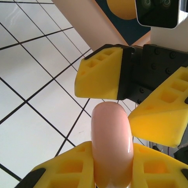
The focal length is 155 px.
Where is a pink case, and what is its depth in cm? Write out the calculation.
Pixel: (111, 145)
Opposite edges: (92, 146), (133, 143)
Size in the image = √((133 − 92)² + (146 − 143)²) = 41 px
Physical size ≈ 1.9 cm
Distance = focal length × physical size ÷ size in the image = 155 × 1.9 ÷ 41 = 7.2 cm
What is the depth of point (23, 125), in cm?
24.6
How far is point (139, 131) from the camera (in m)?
0.097
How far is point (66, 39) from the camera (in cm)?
49.1
